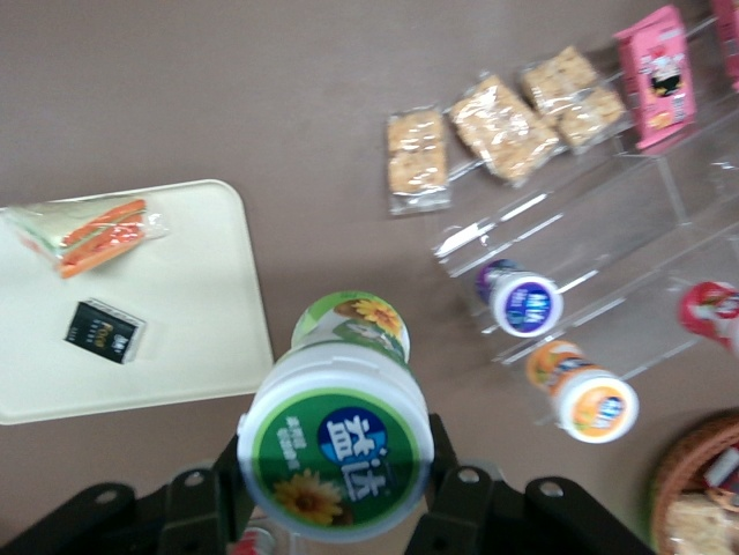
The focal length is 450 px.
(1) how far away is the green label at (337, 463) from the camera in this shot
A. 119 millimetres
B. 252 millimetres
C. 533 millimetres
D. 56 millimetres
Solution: A.
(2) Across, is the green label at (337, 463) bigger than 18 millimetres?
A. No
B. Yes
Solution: B.
